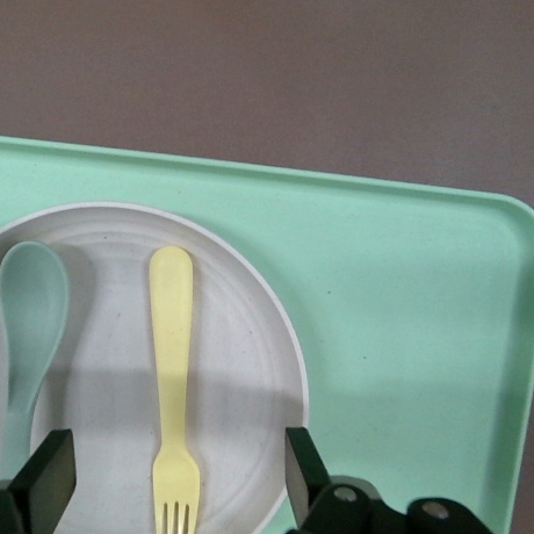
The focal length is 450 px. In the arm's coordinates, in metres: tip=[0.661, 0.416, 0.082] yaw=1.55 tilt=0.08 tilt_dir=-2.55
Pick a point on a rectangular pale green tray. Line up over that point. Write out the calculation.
Rectangular pale green tray: pixel (411, 289)
Where the gripper would land: (194, 383)
Gap right in the picture ≈ 0.116 m
Gap up in the picture ≈ 0.049 m
Picture right, in the arm's axes = (cos(yaw), sin(yaw)) = (cos(1.55), sin(1.55)) = (0.021, 1.000)
Picture up, in the arm's axes = (-sin(yaw), cos(yaw)) = (-1.000, 0.021)
Move = gap right * picture right + gap up * picture up = 0.116 * (0.021, 1.000) + 0.049 * (-1.000, 0.021) = (-0.047, 0.117) m
Target = tip + move = (0.661, 0.416) + (-0.047, 0.117) = (0.614, 0.533) m
Distance to move = sqrt((-0.047)^2 + 0.117^2) = 0.126 m
Already lined up (within 0.02 m)? 0.126 >= 0.02, so no
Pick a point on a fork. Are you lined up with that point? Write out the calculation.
Fork: pixel (177, 478)
Where the gripper would land: (194, 383)
Gap right in the picture ≈ -0.010 m
Gap up in the picture ≈ -0.049 m
Picture right, in the arm's axes = (cos(yaw), sin(yaw)) = (cos(1.55), sin(1.55)) = (0.021, 1.000)
Picture up, in the arm's axes = (-sin(yaw), cos(yaw)) = (-1.000, 0.021)
Move = gap right * picture right + gap up * picture up = -0.010 * (0.021, 1.000) + (-0.049) * (-1.000, 0.021) = (0.049, -0.011) m
Target = tip + move = (0.661, 0.416) + (0.049, -0.011) = (0.710, 0.405) m
Distance to move = sqrt(0.049^2 + (-0.011)^2) = 0.050 m
Lined up (within 0.02 m)? 0.050 >= 0.02, so no
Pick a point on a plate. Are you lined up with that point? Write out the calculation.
Plate: pixel (246, 368)
Where the gripper would land: (194, 383)
Gap right in the picture ≈ 0.028 m
Gap up in the picture ≈ 0.009 m
Picture right, in the arm's axes = (cos(yaw), sin(yaw)) = (cos(1.55), sin(1.55)) = (0.021, 1.000)
Picture up, in the arm's axes = (-sin(yaw), cos(yaw)) = (-1.000, 0.021)
Move = gap right * picture right + gap up * picture up = 0.028 * (0.021, 1.000) + 0.009 * (-1.000, 0.021) = (-0.008, 0.028) m
Target = tip + move = (0.661, 0.416) + (-0.008, 0.028) = (0.653, 0.444) m
Distance to move = sqrt((-0.008)^2 + 0.028^2) = 0.029 m
Lined up (within 0.02 m)? 0.029 >= 0.02, so no
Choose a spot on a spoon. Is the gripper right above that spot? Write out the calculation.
Spoon: pixel (33, 275)
Where the gripper would land: (194, 383)
Gap right in the picture ≈ -0.078 m
Gap up in the picture ≈ 0.059 m
Picture right, in the arm's axes = (cos(yaw), sin(yaw)) = (cos(1.55), sin(1.55)) = (0.021, 1.000)
Picture up, in the arm's axes = (-sin(yaw), cos(yaw)) = (-1.000, 0.021)
Move = gap right * picture right + gap up * picture up = -0.078 * (0.021, 1.000) + 0.059 * (-1.000, 0.021) = (-0.061, -0.077) m
Target = tip + move = (0.661, 0.416) + (-0.061, -0.077) = (0.600, 0.339) m
Distance to move = sqrt((-0.061)^2 + (-0.077)^2) = 0.098 m
Lined up (within 0.02 m)? 0.098 >= 0.02, so no
